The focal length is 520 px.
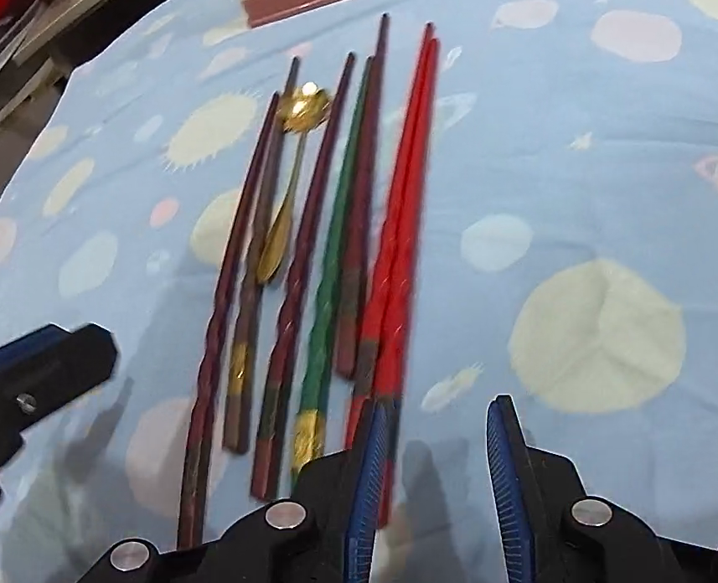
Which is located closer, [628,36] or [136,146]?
[628,36]

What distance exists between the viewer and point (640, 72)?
19.4 cm

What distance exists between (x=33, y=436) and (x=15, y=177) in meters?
0.291

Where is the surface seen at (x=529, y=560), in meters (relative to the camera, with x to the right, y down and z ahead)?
(0.025, 0.041, 0.069)

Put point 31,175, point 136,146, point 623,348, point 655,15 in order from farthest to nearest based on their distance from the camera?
point 31,175, point 136,146, point 655,15, point 623,348

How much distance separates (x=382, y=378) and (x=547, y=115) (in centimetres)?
13.0

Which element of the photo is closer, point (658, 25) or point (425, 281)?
point (425, 281)

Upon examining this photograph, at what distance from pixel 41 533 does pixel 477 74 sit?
0.975 ft

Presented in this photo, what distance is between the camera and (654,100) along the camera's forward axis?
18.3 cm

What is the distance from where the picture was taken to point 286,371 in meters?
0.177

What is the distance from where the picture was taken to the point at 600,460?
0.124 metres

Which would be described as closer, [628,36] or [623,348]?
[623,348]

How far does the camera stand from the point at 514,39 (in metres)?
0.237

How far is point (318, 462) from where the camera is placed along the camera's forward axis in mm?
97

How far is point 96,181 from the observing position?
1.052ft

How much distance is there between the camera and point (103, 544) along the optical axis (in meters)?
0.169

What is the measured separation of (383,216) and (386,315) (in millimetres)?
47

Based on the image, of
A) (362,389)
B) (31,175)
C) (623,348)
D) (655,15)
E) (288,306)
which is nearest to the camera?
(623,348)

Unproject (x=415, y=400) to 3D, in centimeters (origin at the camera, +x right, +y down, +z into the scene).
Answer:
(1.7, 3.3, 15.5)

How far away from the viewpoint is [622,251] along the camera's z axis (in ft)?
0.505

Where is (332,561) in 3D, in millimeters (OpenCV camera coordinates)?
(-5, 42, 73)

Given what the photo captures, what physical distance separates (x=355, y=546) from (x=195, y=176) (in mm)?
237
